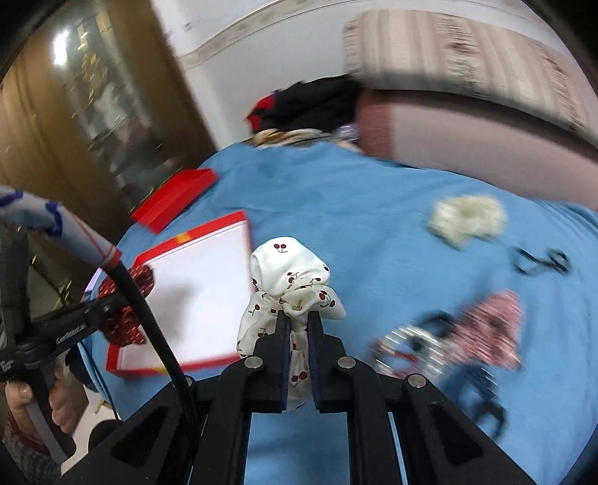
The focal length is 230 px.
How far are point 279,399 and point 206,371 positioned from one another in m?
0.22

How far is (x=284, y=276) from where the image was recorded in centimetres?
13.3

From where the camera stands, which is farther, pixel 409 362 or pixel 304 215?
pixel 304 215

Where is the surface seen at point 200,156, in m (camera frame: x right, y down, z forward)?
(-0.506, -0.533, 1.064)

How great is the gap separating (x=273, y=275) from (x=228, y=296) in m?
0.19

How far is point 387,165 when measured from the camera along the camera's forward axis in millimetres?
464

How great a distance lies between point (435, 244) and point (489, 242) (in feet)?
0.30

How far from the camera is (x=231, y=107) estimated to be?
945 millimetres

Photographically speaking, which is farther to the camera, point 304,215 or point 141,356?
point 304,215

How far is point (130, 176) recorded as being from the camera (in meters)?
0.79

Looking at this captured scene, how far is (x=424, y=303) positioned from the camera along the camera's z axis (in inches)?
8.99

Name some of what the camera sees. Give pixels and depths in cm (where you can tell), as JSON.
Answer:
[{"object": "cream scrunchie", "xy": [467, 218], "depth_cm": 25.3}, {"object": "white cherry scrunchie", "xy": [289, 276], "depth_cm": 13.3}, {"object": "black hair tie", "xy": [541, 261]}]

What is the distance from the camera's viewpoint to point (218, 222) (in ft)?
1.33

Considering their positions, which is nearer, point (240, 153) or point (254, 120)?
point (240, 153)

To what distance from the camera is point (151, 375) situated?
23.8 centimetres

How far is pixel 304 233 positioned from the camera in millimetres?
360

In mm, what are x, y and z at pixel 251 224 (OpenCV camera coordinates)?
(-81, -60, 413)

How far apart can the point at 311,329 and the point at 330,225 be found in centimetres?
27.2
